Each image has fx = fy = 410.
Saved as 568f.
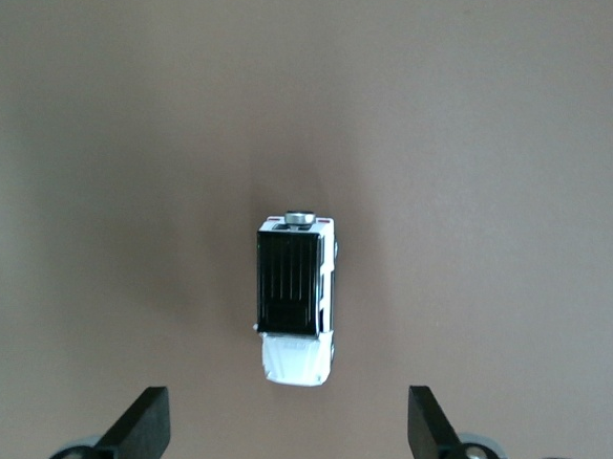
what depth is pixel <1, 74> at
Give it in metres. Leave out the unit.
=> 0.34
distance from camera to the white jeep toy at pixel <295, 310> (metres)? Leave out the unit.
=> 0.27
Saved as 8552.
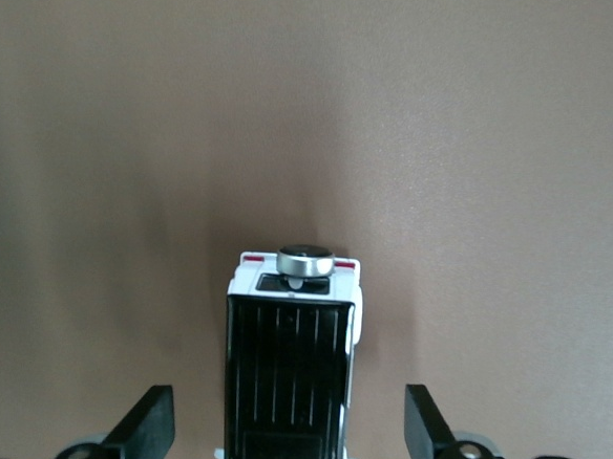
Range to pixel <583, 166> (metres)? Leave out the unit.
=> 0.17
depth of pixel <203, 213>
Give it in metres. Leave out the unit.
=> 0.18
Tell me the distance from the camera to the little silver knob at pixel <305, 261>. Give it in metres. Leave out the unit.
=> 0.14
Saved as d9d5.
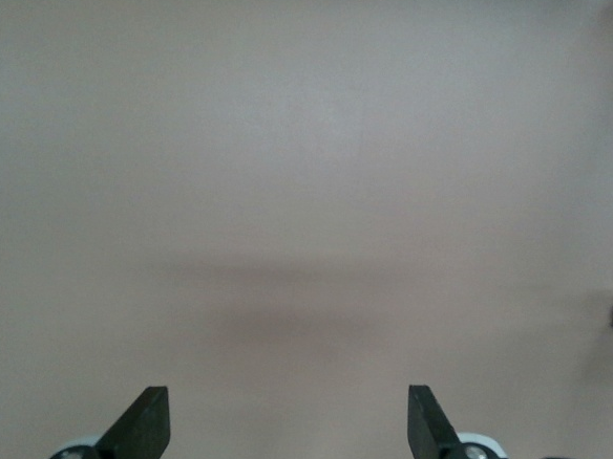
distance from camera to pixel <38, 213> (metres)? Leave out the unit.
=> 0.59
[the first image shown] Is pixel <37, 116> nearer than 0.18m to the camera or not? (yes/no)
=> No.
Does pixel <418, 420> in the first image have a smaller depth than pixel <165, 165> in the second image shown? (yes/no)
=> Yes.
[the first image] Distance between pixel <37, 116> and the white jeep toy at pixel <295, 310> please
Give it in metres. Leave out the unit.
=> 0.27
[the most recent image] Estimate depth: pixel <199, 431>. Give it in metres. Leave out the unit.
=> 0.64
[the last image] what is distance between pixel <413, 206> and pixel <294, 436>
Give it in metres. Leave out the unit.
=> 0.41
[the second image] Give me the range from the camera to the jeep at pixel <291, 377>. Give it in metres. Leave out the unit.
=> 0.13
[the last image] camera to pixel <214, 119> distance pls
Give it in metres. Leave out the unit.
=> 0.58
